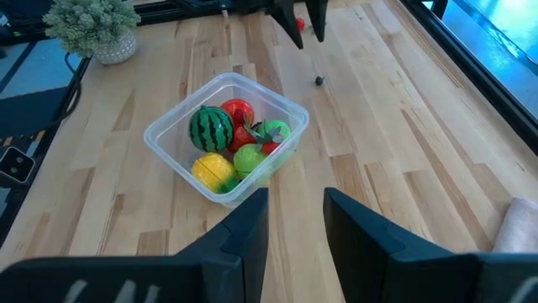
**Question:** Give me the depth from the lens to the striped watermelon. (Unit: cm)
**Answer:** From where the picture was taken, the striped watermelon is about 36.8 centimetres away.

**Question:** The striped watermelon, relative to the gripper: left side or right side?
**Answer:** Measured against the claw, the striped watermelon lies left.

